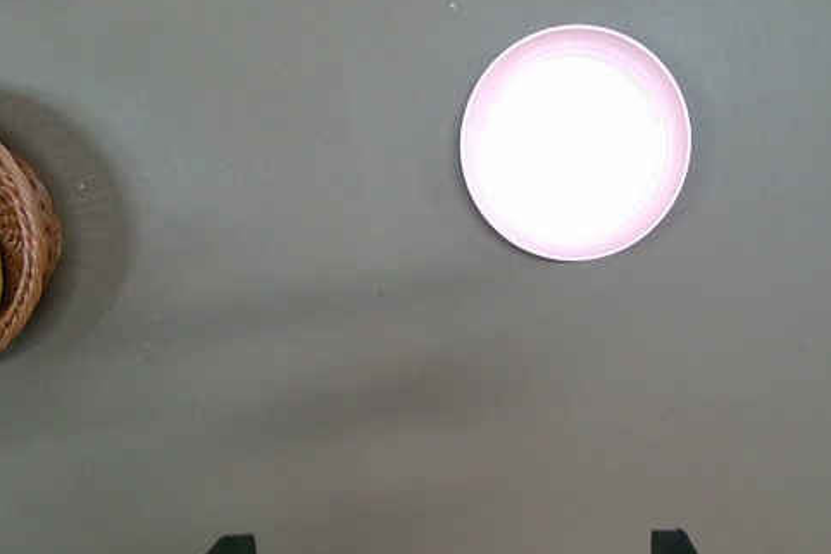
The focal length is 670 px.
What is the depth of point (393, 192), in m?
0.604
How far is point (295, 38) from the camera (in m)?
0.579
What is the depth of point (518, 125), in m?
0.582
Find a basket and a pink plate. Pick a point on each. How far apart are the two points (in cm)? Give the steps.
Basket: pixel (24, 220), depth ≈ 54.6 cm
Pink plate: pixel (576, 123), depth ≈ 58.2 cm
Gap across the image ≈ 46.8 cm
Depth gap = 58.2 - 54.6 = 3.6 cm
Distance = √(gap across the image² + depth gap²) = √(46.8² + 3.6²) = 46.9 cm
